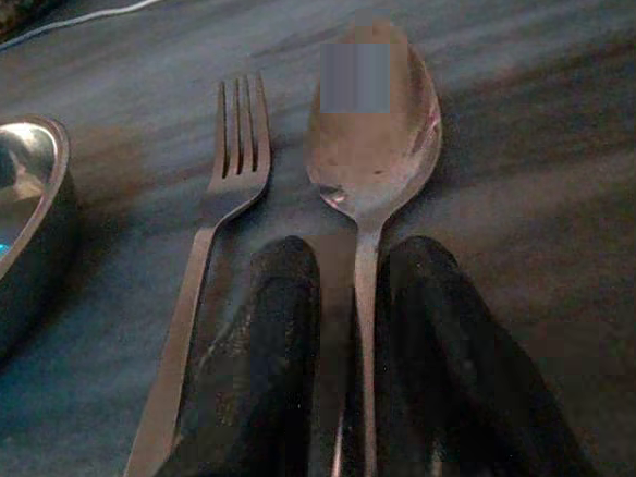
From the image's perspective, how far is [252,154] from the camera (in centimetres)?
14.8

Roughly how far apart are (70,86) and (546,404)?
1.009 feet

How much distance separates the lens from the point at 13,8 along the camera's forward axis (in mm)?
407

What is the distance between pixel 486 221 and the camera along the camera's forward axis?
0.106 m

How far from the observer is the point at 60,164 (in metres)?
0.140

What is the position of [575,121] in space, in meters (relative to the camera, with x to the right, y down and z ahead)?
(0.069, -0.031, 0.116)

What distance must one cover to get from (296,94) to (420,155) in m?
0.067

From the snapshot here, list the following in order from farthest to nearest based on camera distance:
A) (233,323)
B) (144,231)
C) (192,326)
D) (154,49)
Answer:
(154,49) > (144,231) > (192,326) > (233,323)

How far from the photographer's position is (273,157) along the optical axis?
0.147 m

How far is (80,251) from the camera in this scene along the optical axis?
0.152m

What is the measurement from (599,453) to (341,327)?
0.171 feet

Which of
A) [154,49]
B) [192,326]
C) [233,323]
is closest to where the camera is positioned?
[233,323]

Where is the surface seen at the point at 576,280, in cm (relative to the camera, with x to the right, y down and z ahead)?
(5.4, 0.9, 9.1)

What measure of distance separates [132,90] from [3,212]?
0.312 ft

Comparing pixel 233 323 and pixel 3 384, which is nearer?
pixel 233 323

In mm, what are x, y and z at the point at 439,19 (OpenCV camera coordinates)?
(48, -86, 170)

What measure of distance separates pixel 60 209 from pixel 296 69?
10.5 cm

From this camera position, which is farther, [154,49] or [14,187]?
[154,49]

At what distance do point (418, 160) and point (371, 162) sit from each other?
1.3 cm

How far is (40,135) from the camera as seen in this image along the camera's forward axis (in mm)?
157

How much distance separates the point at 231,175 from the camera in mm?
144

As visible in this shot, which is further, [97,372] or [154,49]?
[154,49]

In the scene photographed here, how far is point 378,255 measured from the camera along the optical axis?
110 mm
